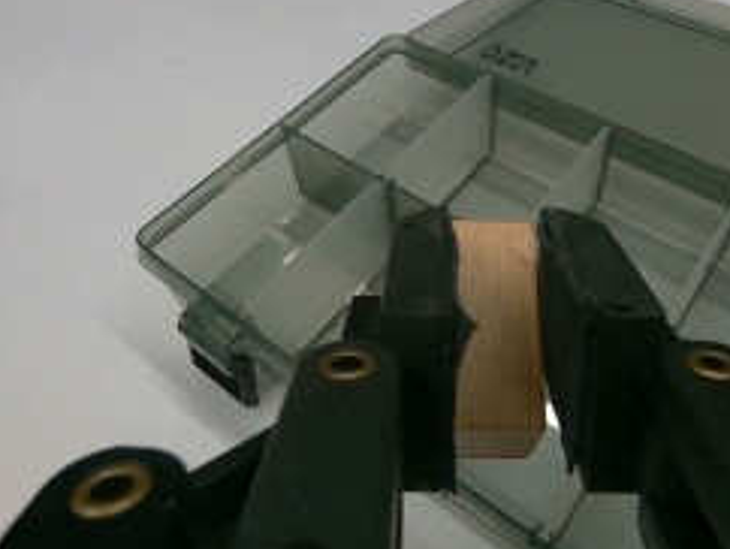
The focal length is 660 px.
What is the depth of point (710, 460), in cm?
5.8
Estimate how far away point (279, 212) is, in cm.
25.1
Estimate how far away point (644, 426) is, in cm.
7.5
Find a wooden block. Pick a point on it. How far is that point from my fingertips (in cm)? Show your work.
Where the fingertips would meet: at (490, 272), depth: about 11.2 cm
Wooden block: at (499, 420), depth: about 8.7 cm
Ahead = object depth - fingertip depth = 8.7 - 11.2 = -2.5 cm
Right of the fingertips: about -0.1 cm
Down from the fingertips: about 1.8 cm
Distance = sqrt(ahead^2 + right^2 + down^2) = sqrt((-2.5)^2 + (-0.1)^2 + 1.8^2) = 3.1 cm
